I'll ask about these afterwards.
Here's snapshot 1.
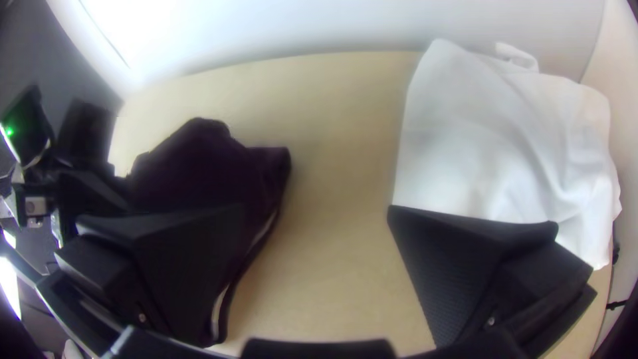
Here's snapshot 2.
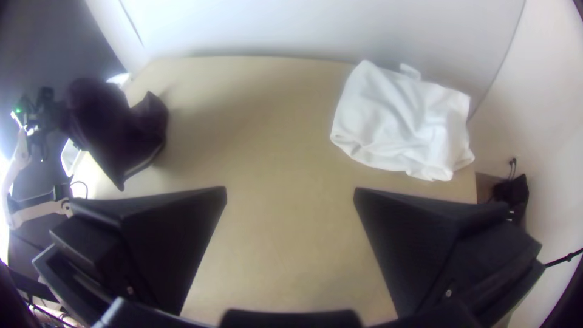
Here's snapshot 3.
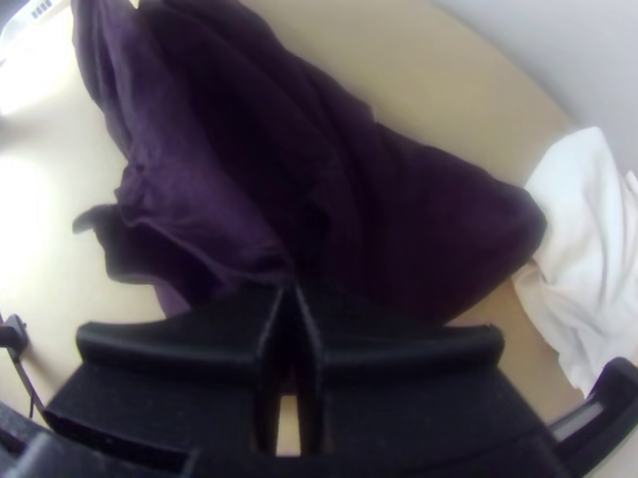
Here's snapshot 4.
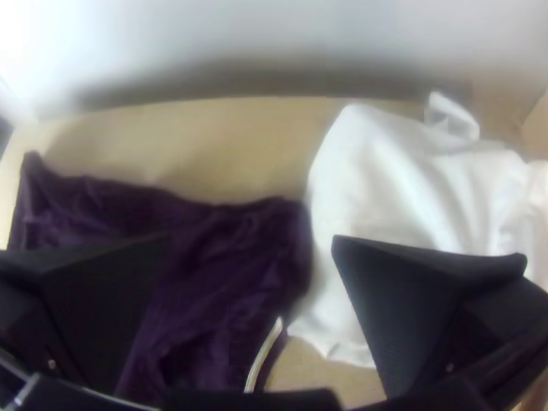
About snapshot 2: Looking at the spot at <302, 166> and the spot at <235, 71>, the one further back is the spot at <235, 71>.
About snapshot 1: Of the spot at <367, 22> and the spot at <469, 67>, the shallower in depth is the spot at <469, 67>.
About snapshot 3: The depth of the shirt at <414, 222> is 21.2 cm.
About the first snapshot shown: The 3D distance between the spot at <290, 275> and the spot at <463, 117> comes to 21.1 cm.
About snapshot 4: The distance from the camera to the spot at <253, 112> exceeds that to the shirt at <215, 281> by 8.7 cm.
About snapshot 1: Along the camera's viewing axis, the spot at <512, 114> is 15.0 cm out.
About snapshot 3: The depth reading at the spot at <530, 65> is 40.0 cm.
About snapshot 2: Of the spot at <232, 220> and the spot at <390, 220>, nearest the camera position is the spot at <390, 220>.
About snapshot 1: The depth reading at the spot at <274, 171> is 23.1 cm.
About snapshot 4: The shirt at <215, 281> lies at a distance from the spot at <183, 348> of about 7.6 cm.
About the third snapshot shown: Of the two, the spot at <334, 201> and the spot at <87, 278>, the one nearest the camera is the spot at <334, 201>.
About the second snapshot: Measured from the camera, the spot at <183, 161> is 42.9 cm away.
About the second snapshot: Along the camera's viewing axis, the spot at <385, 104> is 37.3 cm out.
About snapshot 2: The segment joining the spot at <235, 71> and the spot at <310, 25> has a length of 31.7 cm.
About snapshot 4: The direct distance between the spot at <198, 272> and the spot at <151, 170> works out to 16.2 cm.
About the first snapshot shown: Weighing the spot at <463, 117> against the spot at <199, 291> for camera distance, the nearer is the spot at <199, 291>.
